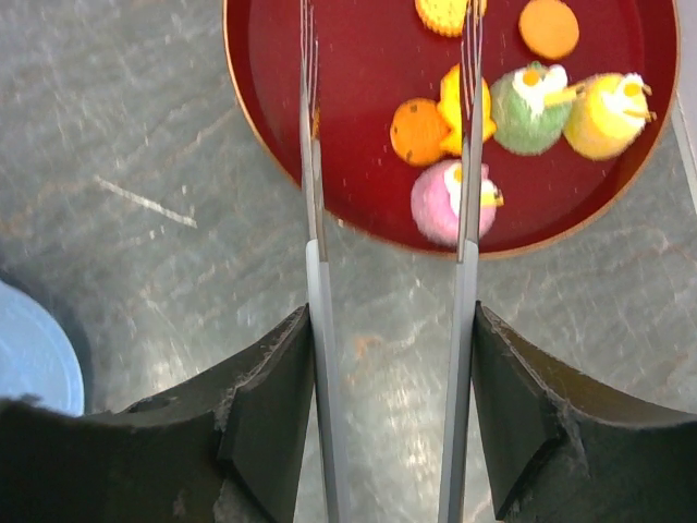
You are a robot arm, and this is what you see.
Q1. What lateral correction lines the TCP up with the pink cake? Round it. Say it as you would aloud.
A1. Two centimetres right.

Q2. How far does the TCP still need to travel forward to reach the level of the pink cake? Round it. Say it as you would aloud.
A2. Thirteen centimetres.

